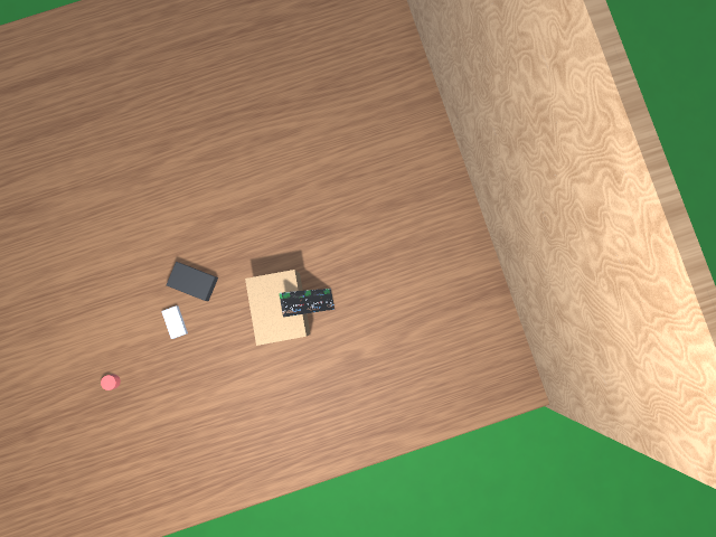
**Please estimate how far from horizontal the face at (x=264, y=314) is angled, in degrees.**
0 degrees.

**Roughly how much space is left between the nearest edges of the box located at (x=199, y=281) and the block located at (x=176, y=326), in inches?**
1.1 in.

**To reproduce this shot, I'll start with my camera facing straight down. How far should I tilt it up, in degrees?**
5 degrees.

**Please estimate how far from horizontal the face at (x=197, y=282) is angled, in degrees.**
0 degrees.

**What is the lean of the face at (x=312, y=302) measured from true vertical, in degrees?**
28 degrees.

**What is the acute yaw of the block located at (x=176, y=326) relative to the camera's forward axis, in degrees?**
23 degrees.

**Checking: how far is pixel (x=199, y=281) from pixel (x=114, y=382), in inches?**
9.5 in.

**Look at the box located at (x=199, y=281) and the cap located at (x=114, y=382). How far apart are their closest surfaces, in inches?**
7.6 in.

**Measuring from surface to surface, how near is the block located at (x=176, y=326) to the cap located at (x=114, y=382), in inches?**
4.9 in.

